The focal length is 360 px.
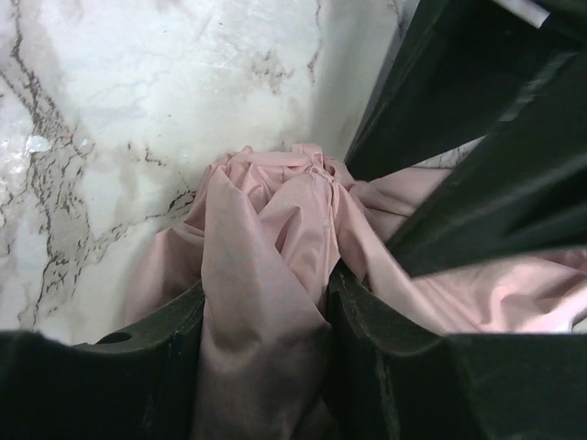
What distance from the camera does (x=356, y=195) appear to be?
155 mm

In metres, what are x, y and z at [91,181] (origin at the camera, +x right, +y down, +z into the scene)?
(-0.073, -0.014, 0.128)

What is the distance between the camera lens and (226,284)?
0.339 ft

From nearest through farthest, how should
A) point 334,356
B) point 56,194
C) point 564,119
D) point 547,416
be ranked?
point 547,416, point 564,119, point 334,356, point 56,194

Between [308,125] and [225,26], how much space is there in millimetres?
49

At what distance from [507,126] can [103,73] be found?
0.123 meters

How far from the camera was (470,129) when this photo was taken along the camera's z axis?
140 millimetres

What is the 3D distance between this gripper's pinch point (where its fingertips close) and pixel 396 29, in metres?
0.114

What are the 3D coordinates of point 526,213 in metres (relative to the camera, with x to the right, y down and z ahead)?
(0.061, -0.002, 0.095)

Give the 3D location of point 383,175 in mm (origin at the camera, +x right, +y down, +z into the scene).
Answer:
(38, -20, 155)

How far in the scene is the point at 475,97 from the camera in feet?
0.430

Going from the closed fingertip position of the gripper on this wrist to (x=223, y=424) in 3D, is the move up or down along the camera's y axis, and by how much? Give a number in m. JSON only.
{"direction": "down", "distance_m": 0.033}

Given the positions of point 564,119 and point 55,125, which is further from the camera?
point 55,125

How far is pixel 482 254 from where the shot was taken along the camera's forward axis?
0.355 ft

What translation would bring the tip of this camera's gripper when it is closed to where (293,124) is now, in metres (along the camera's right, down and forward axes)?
(0.005, -0.060, 0.000)

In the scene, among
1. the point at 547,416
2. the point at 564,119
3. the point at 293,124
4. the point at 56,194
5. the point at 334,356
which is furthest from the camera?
the point at 293,124

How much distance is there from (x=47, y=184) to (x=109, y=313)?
55 millimetres

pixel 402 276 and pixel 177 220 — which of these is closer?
pixel 402 276

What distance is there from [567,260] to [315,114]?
12.7 centimetres

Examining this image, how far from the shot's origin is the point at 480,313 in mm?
145

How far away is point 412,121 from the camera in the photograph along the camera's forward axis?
0.138 m

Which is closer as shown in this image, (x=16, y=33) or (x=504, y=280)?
(x=16, y=33)

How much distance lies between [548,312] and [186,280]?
14.5 cm

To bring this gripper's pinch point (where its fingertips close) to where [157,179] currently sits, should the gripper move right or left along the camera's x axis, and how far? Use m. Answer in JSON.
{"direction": "left", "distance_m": 0.046}

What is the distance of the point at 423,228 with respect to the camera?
0.102 metres

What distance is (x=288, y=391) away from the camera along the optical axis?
9.8cm
